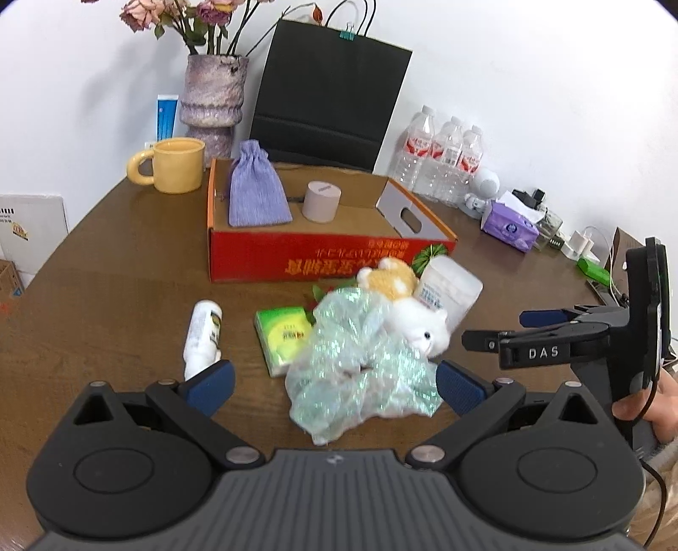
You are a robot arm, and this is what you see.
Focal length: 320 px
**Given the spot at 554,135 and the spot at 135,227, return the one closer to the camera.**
the spot at 135,227

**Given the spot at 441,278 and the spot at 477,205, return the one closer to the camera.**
the spot at 441,278

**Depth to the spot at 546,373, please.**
36 centimetres

